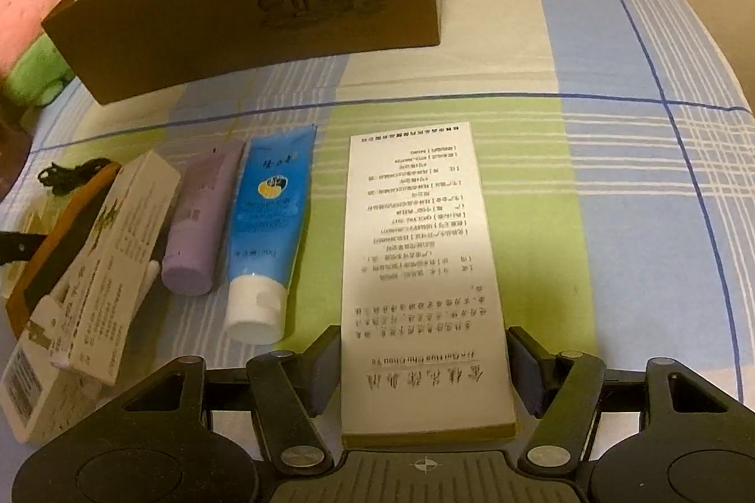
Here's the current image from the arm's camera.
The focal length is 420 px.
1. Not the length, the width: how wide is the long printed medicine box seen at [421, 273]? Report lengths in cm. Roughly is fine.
5 cm
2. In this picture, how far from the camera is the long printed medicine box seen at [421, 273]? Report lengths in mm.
142 mm
